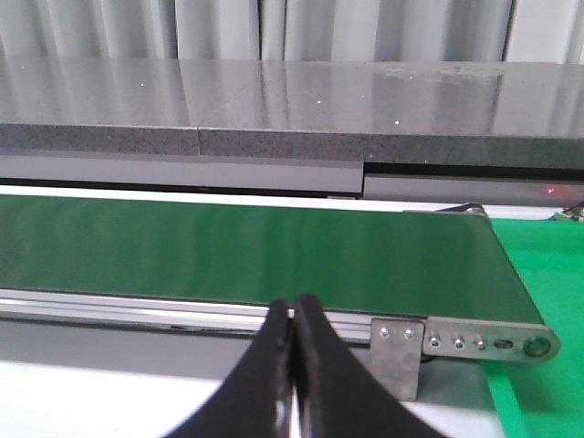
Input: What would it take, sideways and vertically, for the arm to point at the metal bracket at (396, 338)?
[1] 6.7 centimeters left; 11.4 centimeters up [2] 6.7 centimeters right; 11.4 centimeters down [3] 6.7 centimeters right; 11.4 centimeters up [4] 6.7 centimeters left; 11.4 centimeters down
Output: 2
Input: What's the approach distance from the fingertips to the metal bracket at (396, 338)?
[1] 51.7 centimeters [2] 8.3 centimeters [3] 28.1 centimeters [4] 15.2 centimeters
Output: 4
